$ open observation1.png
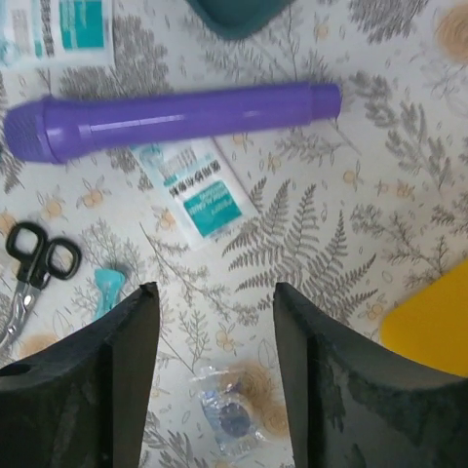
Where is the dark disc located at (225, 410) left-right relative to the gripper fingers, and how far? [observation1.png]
Right: 0.7 cm
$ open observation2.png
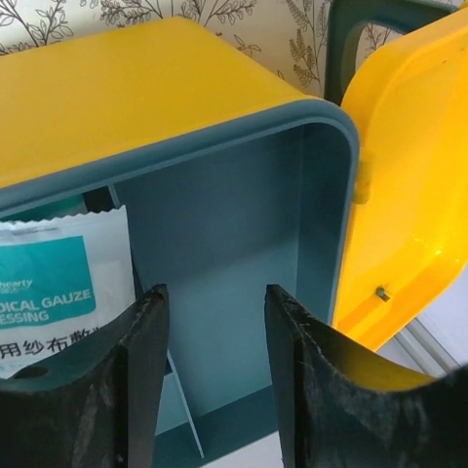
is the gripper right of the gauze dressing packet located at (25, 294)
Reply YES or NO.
YES
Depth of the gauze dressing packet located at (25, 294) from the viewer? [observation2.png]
12.6 cm
